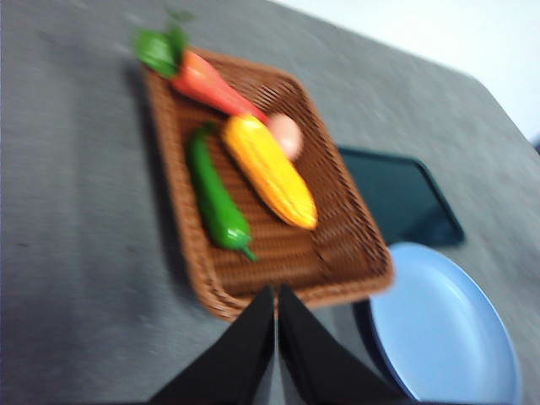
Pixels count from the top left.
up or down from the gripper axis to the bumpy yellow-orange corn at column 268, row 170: down
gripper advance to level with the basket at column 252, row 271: 7.9 in
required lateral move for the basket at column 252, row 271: left
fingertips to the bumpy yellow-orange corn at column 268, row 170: 10.0 in
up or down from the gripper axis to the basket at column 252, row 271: down
